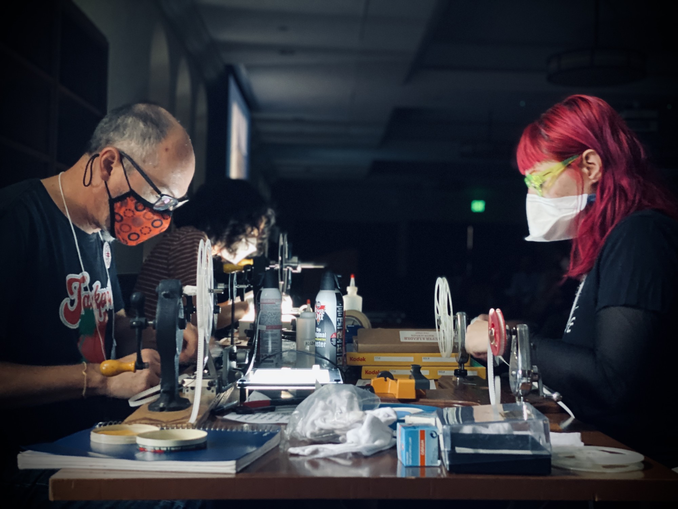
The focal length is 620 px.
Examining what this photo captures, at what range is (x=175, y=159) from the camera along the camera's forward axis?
1.94 metres

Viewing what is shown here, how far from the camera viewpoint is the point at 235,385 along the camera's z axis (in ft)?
4.82

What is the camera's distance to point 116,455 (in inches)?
38.0

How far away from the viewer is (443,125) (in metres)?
9.53

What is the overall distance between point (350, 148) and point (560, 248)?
3.74 meters

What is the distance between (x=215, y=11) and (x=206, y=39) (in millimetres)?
535

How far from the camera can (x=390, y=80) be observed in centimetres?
638

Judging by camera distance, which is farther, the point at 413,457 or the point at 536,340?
the point at 536,340

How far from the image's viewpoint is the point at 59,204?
1.73 m

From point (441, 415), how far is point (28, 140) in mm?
1899

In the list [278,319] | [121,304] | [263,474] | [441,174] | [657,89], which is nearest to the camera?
[263,474]

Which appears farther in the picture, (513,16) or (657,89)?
(657,89)

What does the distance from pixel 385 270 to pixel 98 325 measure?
11673mm

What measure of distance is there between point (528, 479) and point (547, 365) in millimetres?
398

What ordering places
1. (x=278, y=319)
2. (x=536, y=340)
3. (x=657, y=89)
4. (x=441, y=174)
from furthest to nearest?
(x=441, y=174) → (x=657, y=89) → (x=278, y=319) → (x=536, y=340)

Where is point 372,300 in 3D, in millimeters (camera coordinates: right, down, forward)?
(634, 872, 11758)

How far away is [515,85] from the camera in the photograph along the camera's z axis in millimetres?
6742

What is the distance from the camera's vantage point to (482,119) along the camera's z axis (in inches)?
358

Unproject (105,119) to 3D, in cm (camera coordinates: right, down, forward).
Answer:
(-70, -41, 187)

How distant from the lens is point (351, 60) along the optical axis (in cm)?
571

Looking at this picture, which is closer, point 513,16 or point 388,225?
point 513,16

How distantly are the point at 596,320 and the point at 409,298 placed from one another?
11.7 metres

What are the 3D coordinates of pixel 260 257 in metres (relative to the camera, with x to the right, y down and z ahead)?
(-0.34, 0.01, 2.63)
